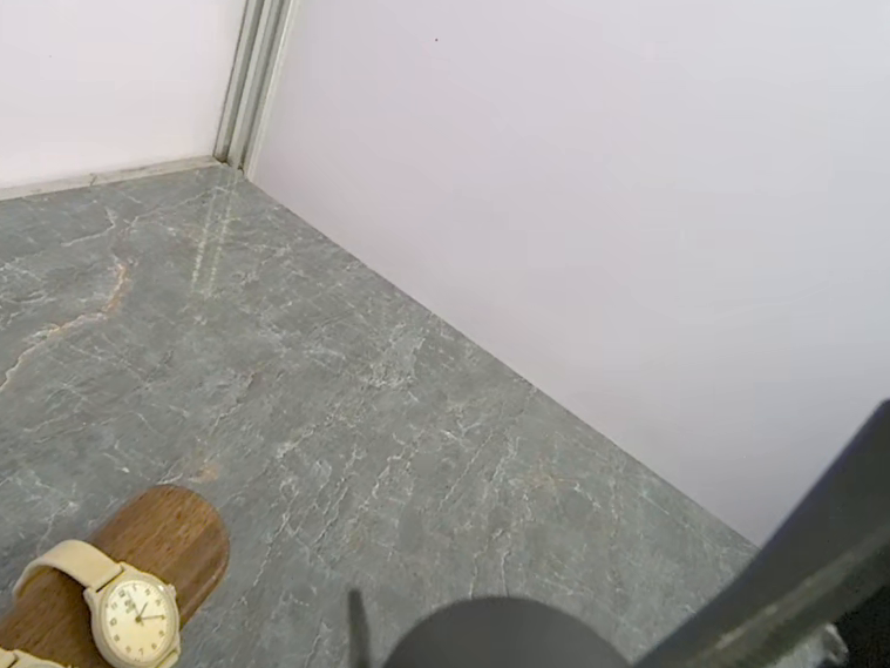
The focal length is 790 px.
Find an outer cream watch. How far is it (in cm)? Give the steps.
Position in the image: (133, 605)
Edges: (45, 553), (179, 654)
Apparent span = √((179 - 45)² + (654 - 553)²) = 168 px
Real span ≈ 5.9 cm
Depth = focal length × real span / apparent span = 790 × 5.9 / 168 = 27.7 cm
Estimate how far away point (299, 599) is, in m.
0.42
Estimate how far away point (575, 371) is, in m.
0.70
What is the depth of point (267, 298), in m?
0.65
